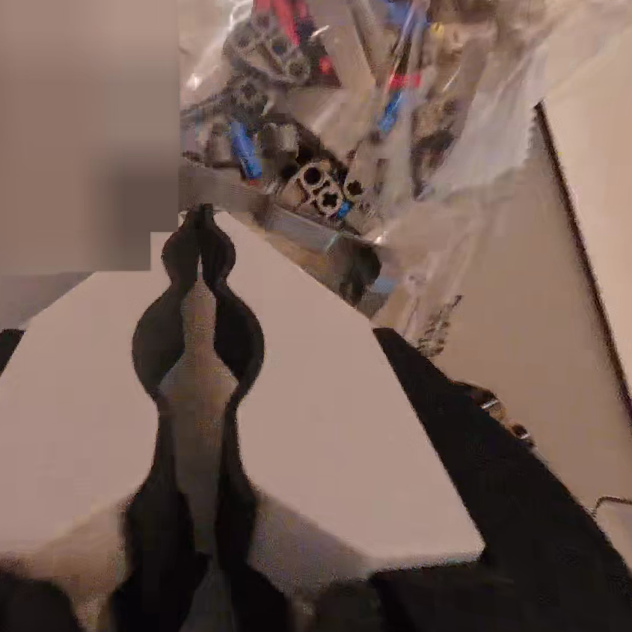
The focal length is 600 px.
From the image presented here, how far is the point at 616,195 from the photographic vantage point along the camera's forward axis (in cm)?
21.5

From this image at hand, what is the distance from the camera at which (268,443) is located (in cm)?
7.8

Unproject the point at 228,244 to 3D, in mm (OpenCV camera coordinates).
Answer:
(-19, -15, 117)

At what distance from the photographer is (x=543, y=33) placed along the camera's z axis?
0.20 m

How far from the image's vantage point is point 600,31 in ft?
0.69

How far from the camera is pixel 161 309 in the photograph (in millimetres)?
97

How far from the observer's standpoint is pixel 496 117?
195 millimetres

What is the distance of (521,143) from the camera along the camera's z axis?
199mm

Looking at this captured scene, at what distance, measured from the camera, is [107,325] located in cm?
9.0

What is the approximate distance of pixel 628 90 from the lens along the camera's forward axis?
0.707 ft
